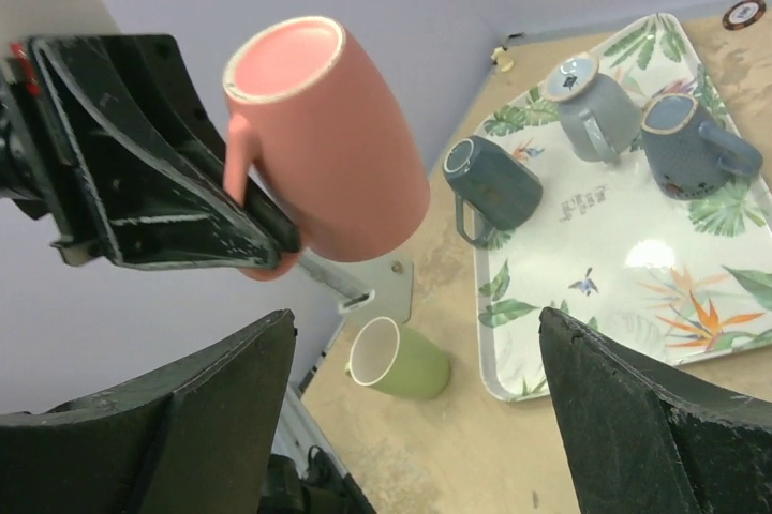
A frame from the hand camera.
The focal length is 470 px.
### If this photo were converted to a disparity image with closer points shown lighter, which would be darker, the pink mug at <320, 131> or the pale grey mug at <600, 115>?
the pale grey mug

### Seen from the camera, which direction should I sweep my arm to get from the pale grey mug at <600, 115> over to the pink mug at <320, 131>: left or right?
left

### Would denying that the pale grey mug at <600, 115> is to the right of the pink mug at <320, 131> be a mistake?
yes

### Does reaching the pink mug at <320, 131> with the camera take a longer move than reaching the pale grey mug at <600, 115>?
no

